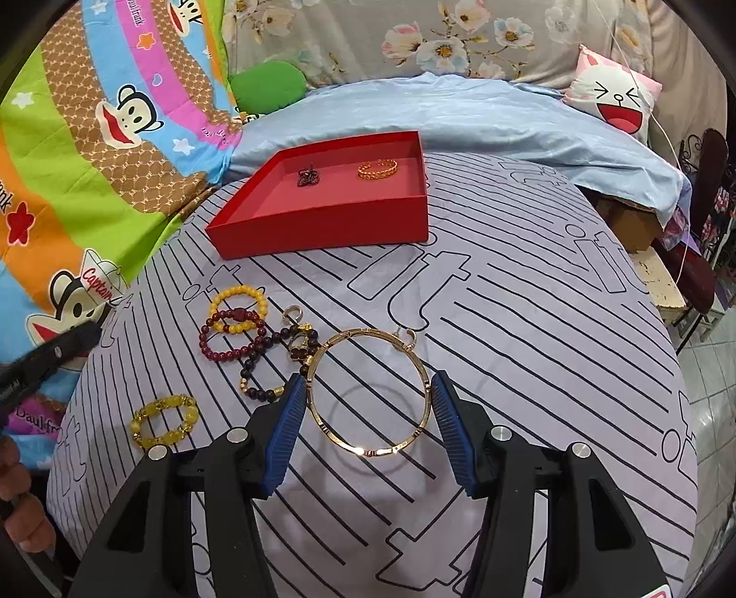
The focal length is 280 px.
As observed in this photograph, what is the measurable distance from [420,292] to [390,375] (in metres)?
0.076

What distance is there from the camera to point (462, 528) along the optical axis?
0.378 ft

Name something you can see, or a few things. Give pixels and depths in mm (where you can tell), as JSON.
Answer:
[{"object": "red tray", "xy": [322, 230], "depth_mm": 265}, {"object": "gold chain bangle", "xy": [378, 168]}, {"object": "clear yellow bracelet", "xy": [162, 421]}, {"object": "cartoon monkey quilt", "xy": [92, 138]}, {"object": "yellow bead bracelet", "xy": [261, 307]}, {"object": "pale blue blanket", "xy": [460, 115], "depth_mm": 492}]

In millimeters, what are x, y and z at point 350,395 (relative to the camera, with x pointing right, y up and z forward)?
(-13, -57, 182)

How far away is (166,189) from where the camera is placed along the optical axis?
0.455 meters

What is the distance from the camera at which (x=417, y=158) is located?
401 millimetres

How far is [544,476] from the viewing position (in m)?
0.061

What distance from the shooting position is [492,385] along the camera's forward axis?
0.167 m

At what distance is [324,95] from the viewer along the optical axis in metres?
0.903

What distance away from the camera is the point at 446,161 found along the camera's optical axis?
39.0 centimetres

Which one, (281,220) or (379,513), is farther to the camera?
(281,220)

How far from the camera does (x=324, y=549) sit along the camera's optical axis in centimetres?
11.7

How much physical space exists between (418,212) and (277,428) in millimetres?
212

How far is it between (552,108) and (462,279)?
88.2 centimetres

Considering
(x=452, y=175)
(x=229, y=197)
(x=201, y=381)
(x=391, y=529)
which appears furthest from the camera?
(x=229, y=197)

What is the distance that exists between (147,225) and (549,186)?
0.664 m

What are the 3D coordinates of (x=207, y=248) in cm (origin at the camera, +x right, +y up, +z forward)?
(-22.4, 8.5, 34.2)

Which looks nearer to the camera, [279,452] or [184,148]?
[279,452]
